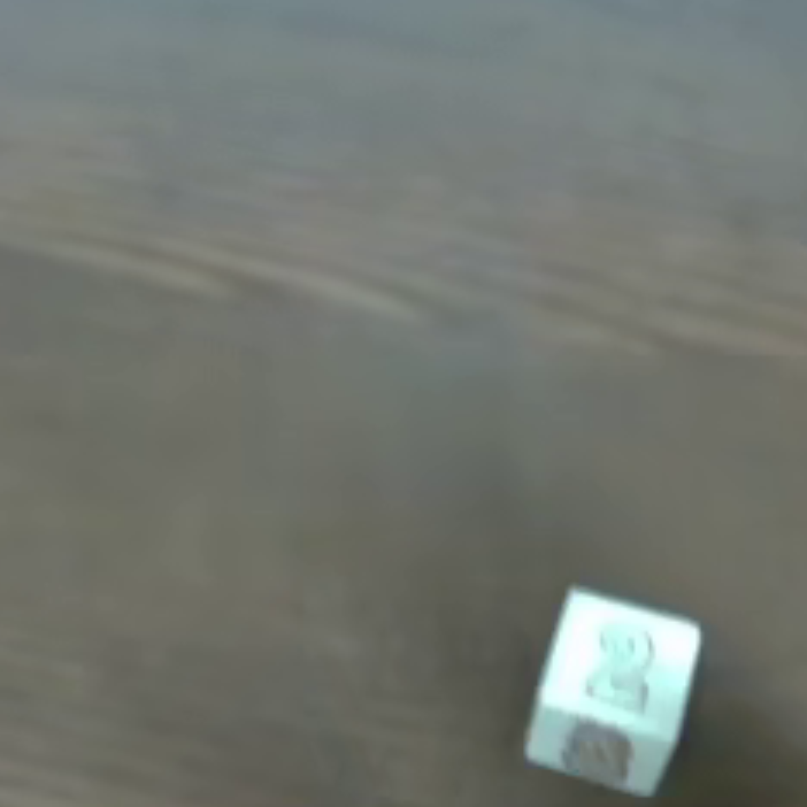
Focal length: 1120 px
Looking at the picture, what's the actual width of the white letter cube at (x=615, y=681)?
3.0 centimetres
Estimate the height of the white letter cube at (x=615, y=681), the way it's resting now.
3.2 centimetres
